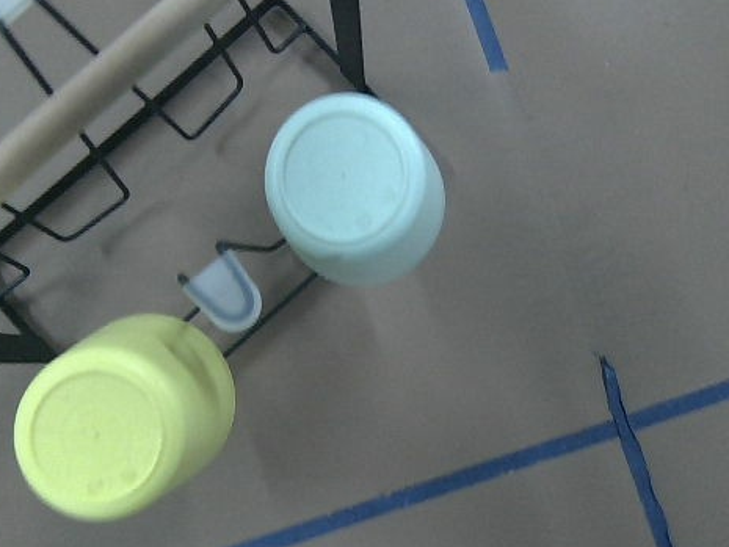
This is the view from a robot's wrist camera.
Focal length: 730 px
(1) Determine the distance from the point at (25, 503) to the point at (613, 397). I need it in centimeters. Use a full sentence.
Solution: Between the point at (25, 503) and the point at (613, 397), the distance is 33.1 cm.
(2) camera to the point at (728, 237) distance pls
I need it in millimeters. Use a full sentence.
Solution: The point at (728, 237) has a depth from the camera of 411 mm.
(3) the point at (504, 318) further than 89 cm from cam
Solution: No.
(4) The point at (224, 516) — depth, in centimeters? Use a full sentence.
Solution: From where the picture was taken, the point at (224, 516) is about 39.6 cm away.
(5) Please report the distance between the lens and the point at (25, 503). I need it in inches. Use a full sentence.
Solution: The distance between the lens and the point at (25, 503) is 15.7 in.
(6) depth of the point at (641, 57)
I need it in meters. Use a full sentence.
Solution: The z-distance from the camera to the point at (641, 57) is 0.424 m.
